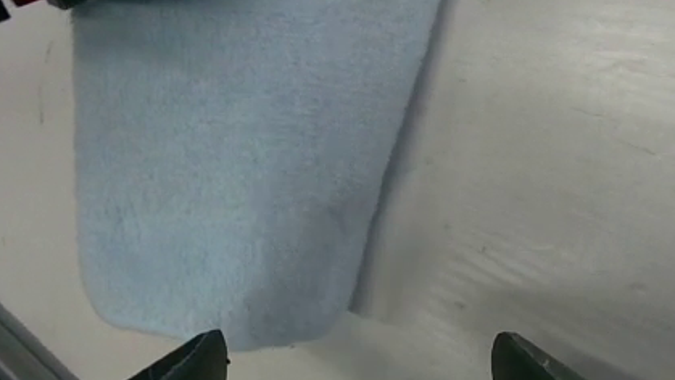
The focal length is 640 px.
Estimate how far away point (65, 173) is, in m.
0.318
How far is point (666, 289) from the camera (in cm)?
15.1
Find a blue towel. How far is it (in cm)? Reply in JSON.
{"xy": [245, 78], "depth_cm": 17.1}
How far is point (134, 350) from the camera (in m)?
0.287
